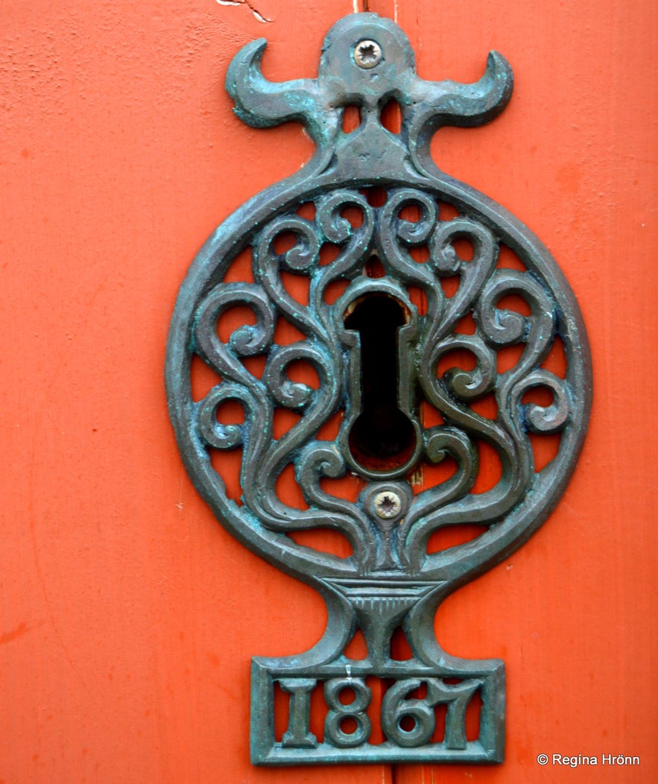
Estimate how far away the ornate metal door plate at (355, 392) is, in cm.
48.8
